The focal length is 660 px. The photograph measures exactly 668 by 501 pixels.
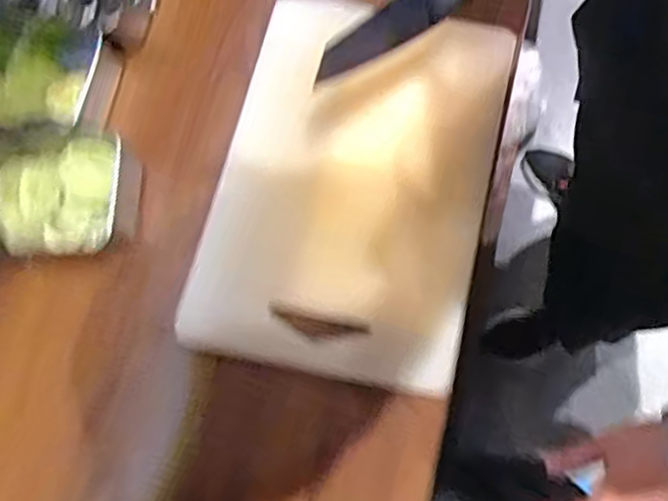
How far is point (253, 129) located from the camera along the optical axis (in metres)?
0.64

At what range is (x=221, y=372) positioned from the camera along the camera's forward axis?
611 millimetres

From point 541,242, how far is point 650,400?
0.37 meters

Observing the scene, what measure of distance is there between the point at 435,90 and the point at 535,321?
806 mm

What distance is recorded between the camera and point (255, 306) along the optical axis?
2.003 feet

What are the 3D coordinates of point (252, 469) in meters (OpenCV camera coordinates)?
(-0.061, 0.179, 0.594)

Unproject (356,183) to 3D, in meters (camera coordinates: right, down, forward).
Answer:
(0.024, -0.064, 0.620)

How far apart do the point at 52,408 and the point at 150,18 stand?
37.5 cm

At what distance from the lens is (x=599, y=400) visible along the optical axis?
1.23m

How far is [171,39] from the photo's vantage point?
2.249ft

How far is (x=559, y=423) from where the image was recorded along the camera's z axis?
1.24m

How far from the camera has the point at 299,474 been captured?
1.919 ft

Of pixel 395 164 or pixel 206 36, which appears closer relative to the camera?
pixel 395 164

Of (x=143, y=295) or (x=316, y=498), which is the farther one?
(x=143, y=295)

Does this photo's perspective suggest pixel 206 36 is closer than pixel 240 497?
No

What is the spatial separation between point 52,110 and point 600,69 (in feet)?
3.25

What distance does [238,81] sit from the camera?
0.67m

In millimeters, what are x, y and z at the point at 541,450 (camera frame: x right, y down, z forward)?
(397, 376, 1237)

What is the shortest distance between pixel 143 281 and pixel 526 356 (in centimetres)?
86.3

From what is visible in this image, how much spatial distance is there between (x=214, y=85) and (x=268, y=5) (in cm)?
9.9

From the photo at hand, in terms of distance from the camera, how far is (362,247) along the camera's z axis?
2.006 feet
